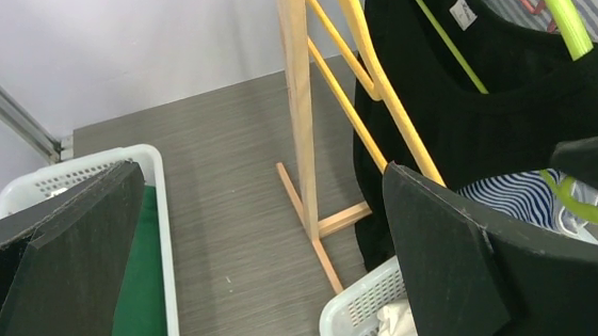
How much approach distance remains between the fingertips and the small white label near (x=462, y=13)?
0.176 m.
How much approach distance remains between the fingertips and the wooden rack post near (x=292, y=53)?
0.138 m.
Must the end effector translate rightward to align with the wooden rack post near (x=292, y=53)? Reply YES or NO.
YES.
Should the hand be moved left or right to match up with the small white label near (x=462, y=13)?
Right.
